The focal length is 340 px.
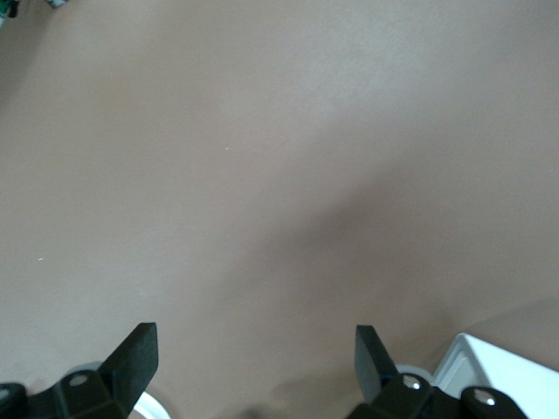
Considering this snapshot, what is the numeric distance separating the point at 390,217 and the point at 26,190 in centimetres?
46.6

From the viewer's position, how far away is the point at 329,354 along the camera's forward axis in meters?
0.42

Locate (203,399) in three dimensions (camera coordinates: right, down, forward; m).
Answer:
(-0.113, 0.275, 0.489)

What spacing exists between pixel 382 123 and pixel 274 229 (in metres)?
0.16

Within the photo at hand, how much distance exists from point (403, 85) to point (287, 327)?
1.005ft

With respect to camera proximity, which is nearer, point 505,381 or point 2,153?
point 505,381

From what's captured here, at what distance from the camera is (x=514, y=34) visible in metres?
0.29

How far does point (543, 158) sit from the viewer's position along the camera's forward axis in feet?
1.04

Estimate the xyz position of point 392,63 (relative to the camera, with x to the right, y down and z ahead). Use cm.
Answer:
(10.5, -14.0, 31.9)

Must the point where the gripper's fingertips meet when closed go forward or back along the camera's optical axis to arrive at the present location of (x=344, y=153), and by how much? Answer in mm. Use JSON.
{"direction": "forward", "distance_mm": 188}

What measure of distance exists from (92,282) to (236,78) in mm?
343

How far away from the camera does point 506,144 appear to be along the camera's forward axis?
12.55 inches

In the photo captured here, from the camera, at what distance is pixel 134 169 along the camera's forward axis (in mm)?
406

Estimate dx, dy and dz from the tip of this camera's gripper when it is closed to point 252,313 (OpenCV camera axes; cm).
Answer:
(-2.6, 7.1, 26.6)

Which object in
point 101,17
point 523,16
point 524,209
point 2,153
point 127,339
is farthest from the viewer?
point 2,153

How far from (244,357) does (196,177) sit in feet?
0.81

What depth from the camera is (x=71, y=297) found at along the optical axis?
0.48m

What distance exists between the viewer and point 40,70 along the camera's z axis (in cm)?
39.3

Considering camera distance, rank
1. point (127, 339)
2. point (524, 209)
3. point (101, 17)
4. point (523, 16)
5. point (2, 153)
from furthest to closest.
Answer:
1. point (2, 153)
2. point (101, 17)
3. point (524, 209)
4. point (523, 16)
5. point (127, 339)

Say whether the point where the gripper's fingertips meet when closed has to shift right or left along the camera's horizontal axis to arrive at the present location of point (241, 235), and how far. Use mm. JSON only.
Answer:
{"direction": "left", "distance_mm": 37}

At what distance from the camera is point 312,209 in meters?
0.38

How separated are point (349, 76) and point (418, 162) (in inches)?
4.34

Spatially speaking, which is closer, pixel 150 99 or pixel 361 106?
pixel 361 106

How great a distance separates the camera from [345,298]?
1.307 ft

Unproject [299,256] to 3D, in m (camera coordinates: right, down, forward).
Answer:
(0.020, 0.053, 0.394)

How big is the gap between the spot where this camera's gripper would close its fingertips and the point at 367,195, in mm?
233

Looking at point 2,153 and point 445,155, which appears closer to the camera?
point 445,155
